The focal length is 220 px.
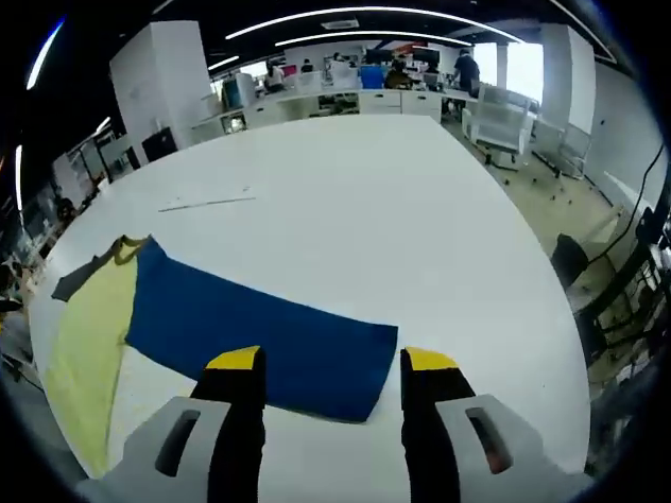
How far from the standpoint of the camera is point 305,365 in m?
0.162

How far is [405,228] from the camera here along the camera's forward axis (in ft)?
0.875

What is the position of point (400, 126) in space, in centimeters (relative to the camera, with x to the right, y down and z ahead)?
(20.4, -38.7, 60.2)

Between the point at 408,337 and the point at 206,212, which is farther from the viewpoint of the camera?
the point at 206,212

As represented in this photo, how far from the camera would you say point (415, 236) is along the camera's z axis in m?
0.255

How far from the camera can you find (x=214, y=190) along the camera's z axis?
0.421m

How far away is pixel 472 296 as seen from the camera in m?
0.186

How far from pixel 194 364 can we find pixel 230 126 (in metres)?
4.115

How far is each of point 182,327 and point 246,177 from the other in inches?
13.55

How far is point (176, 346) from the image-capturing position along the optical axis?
0.177 metres

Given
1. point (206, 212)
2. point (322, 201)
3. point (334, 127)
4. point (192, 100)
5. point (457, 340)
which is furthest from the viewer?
point (192, 100)

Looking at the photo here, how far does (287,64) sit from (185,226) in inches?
270.13

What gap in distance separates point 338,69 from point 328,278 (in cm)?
225.9

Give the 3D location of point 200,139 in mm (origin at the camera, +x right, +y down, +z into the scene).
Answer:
(-1800, -1503, 2337)

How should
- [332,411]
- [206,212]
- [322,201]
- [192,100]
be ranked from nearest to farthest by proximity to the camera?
[332,411], [322,201], [206,212], [192,100]

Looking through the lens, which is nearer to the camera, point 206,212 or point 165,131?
point 206,212

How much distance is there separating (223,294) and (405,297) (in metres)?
0.189

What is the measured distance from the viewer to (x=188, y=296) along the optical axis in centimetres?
22.4

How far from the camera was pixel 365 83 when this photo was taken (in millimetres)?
1704

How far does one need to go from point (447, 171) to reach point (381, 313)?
0.322 m

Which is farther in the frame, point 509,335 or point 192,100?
point 192,100

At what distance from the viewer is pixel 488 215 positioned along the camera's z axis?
267 mm

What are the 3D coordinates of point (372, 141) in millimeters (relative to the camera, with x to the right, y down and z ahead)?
(92, -274, 510)
